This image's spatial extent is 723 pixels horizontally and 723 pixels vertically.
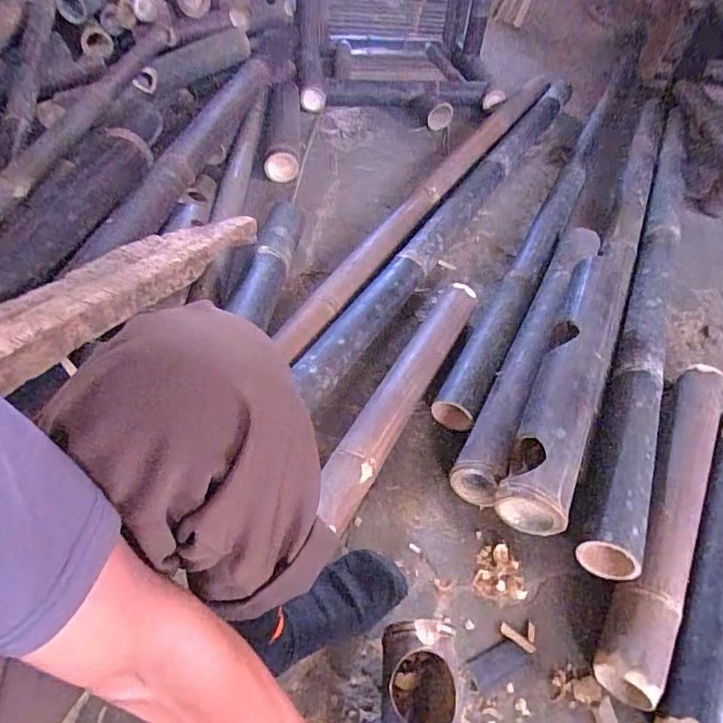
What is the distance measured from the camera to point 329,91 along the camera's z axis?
5.311 feet

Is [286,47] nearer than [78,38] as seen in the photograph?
No

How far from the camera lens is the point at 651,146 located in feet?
4.359

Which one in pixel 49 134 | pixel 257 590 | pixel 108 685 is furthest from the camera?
pixel 49 134

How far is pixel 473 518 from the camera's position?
713 mm

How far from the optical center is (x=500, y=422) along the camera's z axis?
729 millimetres

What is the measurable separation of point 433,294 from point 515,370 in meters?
0.302

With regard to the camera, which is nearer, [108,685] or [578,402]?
[108,685]

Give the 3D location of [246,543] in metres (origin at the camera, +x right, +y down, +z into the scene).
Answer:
(-0.079, 0.126, 0.351)

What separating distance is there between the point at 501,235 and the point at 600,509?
70.9cm

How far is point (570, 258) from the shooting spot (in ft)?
3.221

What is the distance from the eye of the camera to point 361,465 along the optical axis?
27.25 inches

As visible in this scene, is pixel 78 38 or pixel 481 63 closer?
pixel 78 38

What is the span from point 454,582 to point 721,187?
122.6 cm

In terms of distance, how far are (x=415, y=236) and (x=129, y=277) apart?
1.804 feet

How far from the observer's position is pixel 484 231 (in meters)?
1.165

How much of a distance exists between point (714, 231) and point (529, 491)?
38.22 inches

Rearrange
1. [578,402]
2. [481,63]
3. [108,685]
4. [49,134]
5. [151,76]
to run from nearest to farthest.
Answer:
[108,685], [578,402], [49,134], [151,76], [481,63]

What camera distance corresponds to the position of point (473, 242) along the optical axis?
113.9cm

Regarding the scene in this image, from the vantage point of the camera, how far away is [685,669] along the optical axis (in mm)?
573

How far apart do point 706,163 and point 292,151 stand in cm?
107.8

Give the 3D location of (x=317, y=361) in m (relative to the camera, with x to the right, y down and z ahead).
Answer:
(-0.069, 0.001, 0.788)

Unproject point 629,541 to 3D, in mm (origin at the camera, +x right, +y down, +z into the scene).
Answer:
(316, 213, 598)
